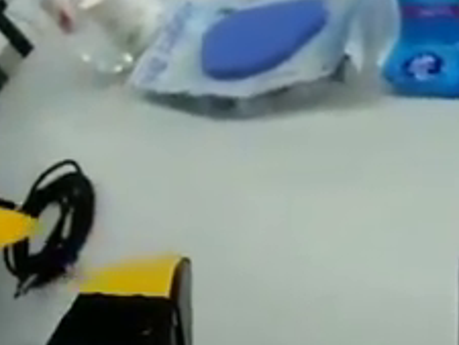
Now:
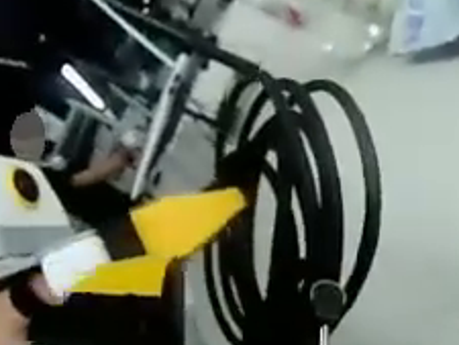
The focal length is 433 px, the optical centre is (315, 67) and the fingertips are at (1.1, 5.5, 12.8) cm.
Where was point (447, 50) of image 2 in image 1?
[171, 100]
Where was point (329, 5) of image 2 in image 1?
[97, 22]
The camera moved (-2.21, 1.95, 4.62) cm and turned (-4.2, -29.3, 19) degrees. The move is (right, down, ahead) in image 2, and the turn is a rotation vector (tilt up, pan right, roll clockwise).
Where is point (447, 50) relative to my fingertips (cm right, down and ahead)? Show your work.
Same point in image 1: (171, 100)
Lens distortion: too large to triangulate
Estimated depth ~ 28.8 cm
Right of the camera ~ 9.1 cm
Down from the camera ~ -1.2 cm
From the fingertips = (right, down, depth) - fingertips = (9.1, -1.2, 28.8) - (1.1, 5.5, 12.8) = (8.0, -6.7, 16.0) cm
Would the fingertips close on that exact spot? no
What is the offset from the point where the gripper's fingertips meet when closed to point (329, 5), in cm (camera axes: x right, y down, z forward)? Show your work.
Same point in image 1: (97, 22)
Lens distortion: too large to triangulate
Estimated depth ~ 34.5 cm
Right of the camera = (x - centre x) * depth / focal length = (329 - 315) * 34.5 / 433 = 1.1 cm
Down from the camera = (y - centre y) * depth / focal length = (5 - 67) * 34.5 / 433 = -4.9 cm
From the fingertips = (right, down, depth) - fingertips = (1.1, -4.9, 34.5) - (1.1, 5.5, 12.8) = (0.0, -10.4, 21.7) cm
Would the fingertips close on that exact spot? no
